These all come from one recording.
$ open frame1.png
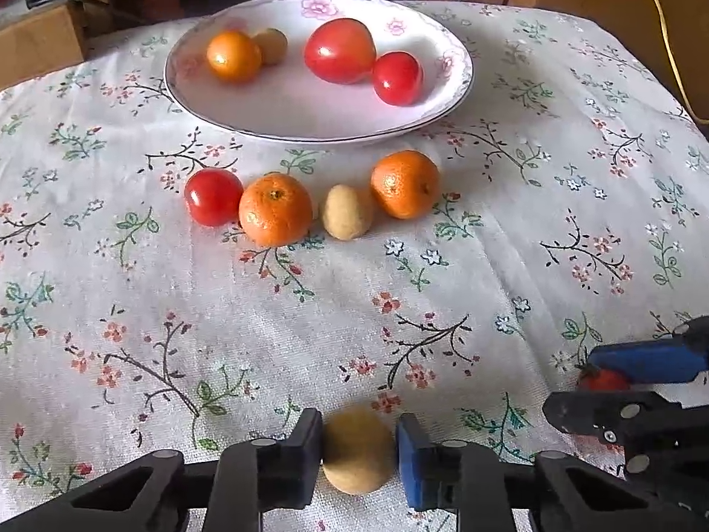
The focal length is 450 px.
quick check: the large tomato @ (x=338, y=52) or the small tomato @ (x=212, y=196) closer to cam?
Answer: The small tomato.
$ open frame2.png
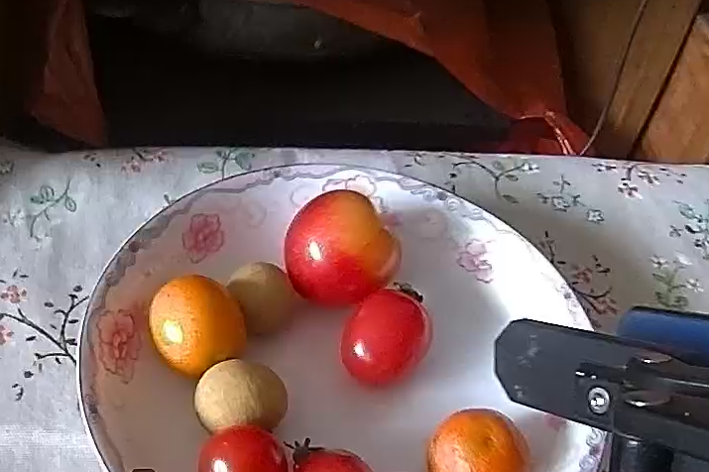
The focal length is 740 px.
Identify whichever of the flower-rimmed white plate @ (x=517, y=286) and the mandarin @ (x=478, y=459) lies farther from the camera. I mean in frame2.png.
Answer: The flower-rimmed white plate.
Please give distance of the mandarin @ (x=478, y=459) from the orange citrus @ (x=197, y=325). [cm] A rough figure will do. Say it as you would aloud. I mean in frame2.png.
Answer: Ten centimetres.
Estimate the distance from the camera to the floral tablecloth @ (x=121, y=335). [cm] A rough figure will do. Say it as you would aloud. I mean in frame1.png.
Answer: Seventeen centimetres.
